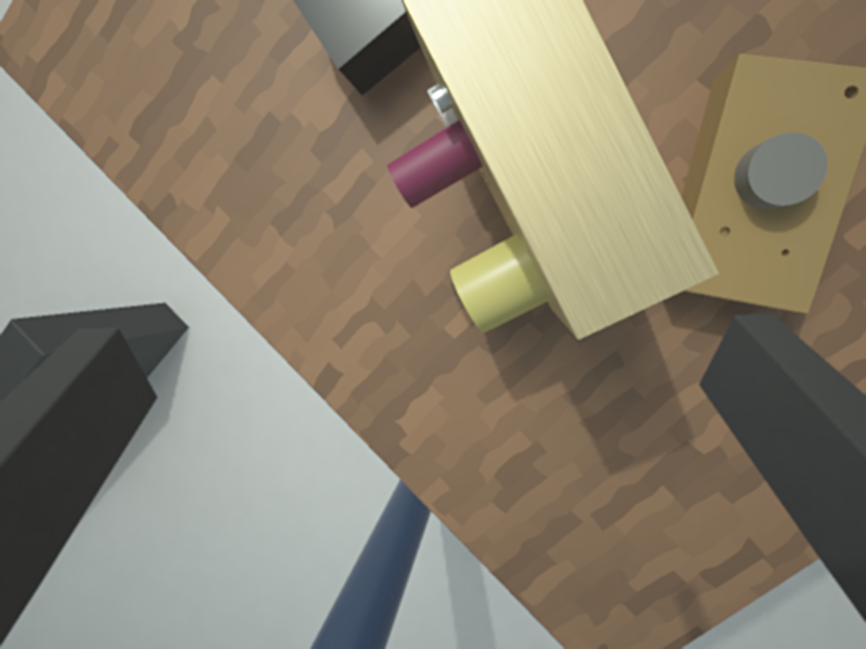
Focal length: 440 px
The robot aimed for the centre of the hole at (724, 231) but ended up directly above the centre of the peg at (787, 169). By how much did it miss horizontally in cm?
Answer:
Roughly 3.5 cm
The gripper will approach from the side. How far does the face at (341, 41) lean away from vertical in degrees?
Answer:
Roughly 90 degrees
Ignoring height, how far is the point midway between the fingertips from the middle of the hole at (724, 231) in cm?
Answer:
Roughly 13.3 cm
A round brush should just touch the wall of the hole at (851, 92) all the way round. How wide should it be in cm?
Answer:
Roughly 0.6 cm
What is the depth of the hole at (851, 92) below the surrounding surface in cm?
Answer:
Roughly 0.6 cm
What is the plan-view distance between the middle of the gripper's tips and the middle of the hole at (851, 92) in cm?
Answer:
Roughly 20.9 cm
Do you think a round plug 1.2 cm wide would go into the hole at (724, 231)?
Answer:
No
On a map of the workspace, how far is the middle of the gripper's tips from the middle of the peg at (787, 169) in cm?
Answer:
Roughly 16.2 cm
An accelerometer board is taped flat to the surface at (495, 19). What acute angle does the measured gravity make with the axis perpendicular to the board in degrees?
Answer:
Roughly 0 degrees
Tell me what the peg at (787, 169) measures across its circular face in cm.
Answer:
Roughly 3.5 cm
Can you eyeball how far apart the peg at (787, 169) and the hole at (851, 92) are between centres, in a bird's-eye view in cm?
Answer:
Roughly 5.2 cm
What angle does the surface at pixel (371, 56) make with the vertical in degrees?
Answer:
Roughly 0 degrees
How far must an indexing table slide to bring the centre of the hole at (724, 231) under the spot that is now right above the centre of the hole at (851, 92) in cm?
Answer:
Roughly 8.7 cm
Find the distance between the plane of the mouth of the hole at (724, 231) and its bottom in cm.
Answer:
Roughly 0.3 cm
